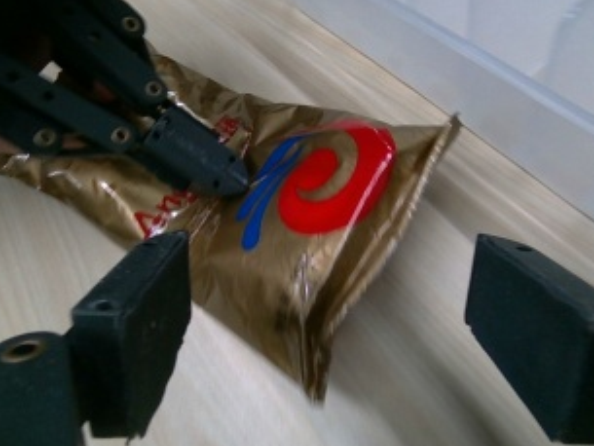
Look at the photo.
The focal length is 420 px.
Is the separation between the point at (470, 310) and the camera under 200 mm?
Yes.
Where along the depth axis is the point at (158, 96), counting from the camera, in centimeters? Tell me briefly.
Measured from the camera, the point at (158, 96) is 15.4 cm away.
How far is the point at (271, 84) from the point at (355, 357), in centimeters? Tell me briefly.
The distance separating the point at (271, 84) and the point at (355, 357) is roughly 13.2 cm.
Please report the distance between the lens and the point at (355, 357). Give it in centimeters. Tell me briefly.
Along the camera's viewing axis, the point at (355, 357) is 14.1 cm out.
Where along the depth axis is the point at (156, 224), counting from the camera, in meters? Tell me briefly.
In camera coordinates, the point at (156, 224) has a depth of 0.171 m.
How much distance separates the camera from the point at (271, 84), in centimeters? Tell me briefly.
The z-distance from the camera to the point at (271, 84) is 20.4 cm.
